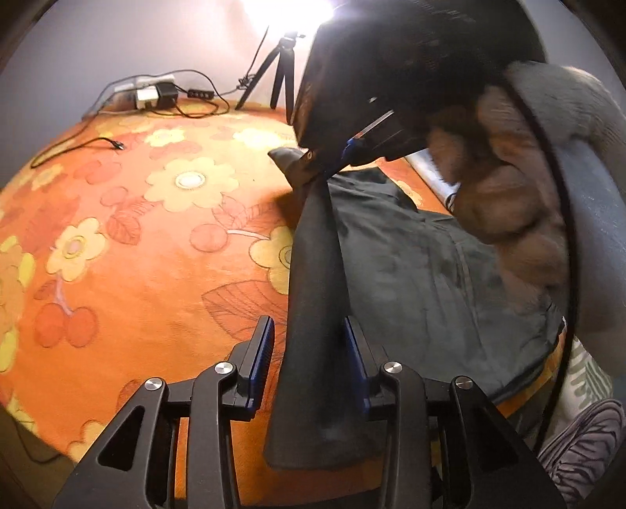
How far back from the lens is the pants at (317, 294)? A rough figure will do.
14 centimetres
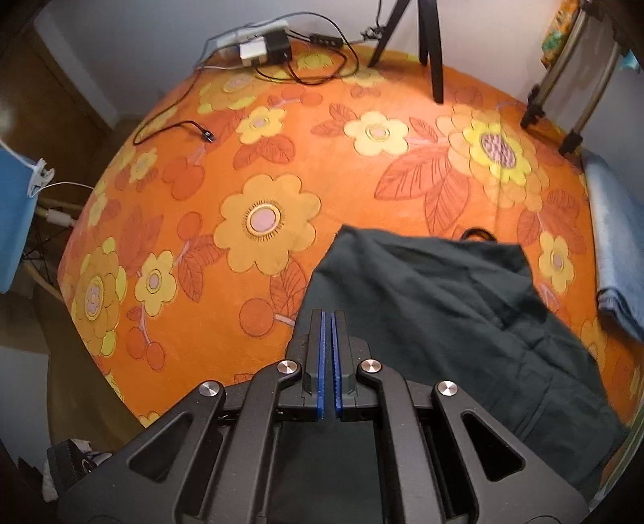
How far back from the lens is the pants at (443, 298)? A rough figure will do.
17 centimetres
